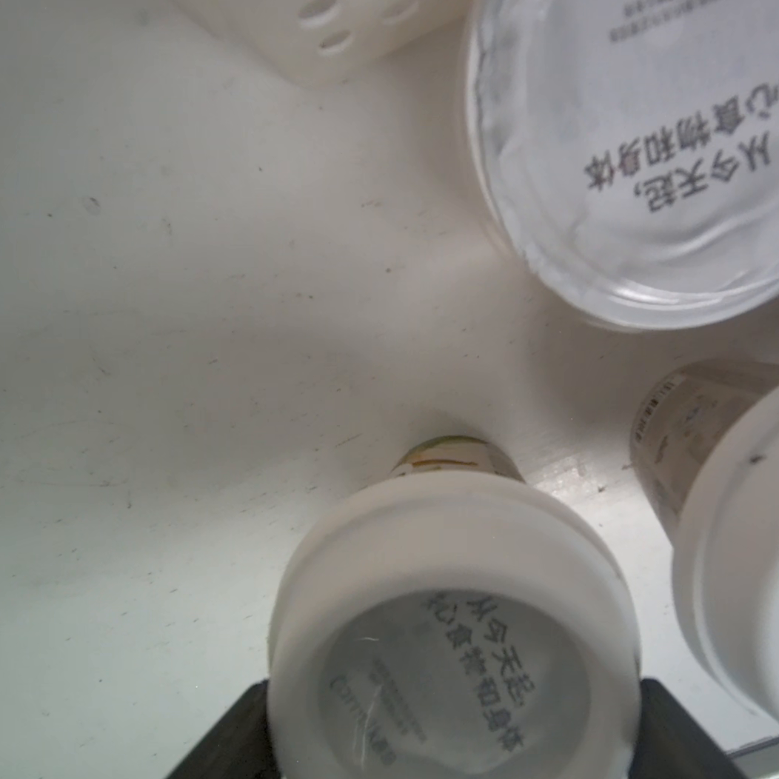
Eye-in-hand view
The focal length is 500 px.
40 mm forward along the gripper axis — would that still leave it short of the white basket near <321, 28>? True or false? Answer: true
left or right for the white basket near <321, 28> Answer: Left, I think.
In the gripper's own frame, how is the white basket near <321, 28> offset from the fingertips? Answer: You'd move 26 mm left, 108 mm up and 56 mm forward.
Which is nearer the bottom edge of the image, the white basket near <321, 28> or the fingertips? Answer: The fingertips are nearer the bottom of the image than the white basket near <321, 28>.
